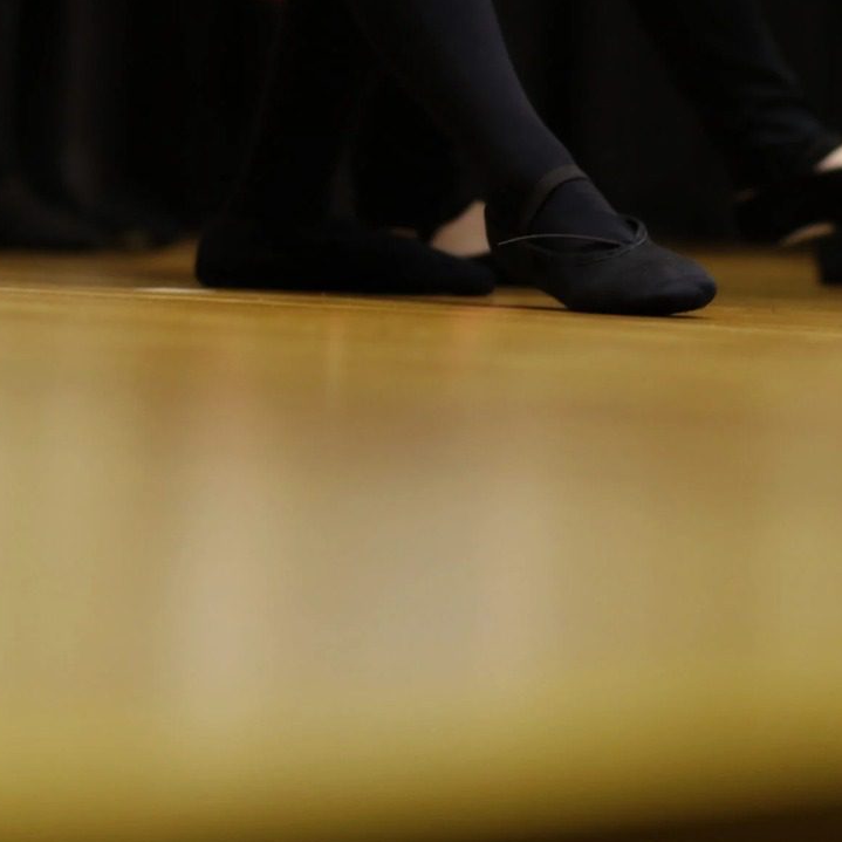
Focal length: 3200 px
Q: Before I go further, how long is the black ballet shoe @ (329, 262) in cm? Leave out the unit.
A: 19
